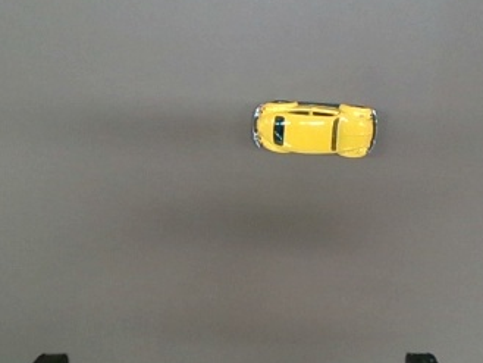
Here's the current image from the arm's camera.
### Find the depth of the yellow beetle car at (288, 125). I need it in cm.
I'd estimate 49.9cm.

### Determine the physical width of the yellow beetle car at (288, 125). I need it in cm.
About 4.4cm, judging by the image.

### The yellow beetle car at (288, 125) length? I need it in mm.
111mm.

